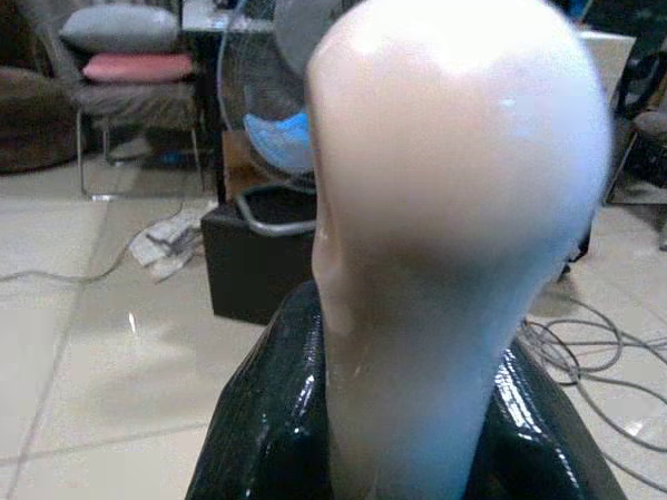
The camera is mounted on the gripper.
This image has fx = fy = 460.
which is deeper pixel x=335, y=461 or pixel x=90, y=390 Pixel x=90, y=390 is further away.
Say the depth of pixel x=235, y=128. The camera is 841 mm from pixel x=235, y=128.
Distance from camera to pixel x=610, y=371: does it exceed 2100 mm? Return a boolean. False
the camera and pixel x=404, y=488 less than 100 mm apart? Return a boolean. True
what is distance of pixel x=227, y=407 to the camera It's 60 mm away.
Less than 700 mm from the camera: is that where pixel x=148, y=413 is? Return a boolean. False
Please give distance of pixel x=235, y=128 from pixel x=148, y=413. Just about 567 mm.
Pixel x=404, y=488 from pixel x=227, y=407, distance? Best guess: 25 mm.
